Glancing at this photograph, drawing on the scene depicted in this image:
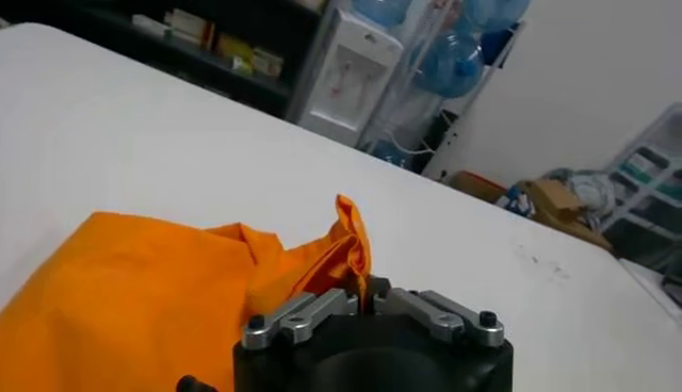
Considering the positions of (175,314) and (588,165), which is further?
(588,165)

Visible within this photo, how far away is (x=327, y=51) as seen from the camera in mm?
1460

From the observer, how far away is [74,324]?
199 millimetres

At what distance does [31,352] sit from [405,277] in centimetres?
33.3

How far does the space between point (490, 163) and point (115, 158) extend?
7.442 ft

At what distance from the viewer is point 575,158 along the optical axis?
229.7cm

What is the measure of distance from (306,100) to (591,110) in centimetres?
176.3

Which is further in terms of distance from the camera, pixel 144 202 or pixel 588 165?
pixel 588 165

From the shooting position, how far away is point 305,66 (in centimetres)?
158.3

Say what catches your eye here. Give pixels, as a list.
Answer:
- orange fabric (352,240)

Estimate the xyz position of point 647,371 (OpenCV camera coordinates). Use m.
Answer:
(0.430, 0.243, 0.492)

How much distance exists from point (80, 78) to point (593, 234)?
8.462ft

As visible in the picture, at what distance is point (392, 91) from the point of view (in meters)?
1.958

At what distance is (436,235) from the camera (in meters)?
0.527

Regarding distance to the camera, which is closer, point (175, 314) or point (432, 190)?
point (175, 314)

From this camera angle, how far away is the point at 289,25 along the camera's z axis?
5.598 ft

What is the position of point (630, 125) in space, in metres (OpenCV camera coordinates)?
(1.805, -0.467, 2.185)

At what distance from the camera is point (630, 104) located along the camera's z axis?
210.8 cm
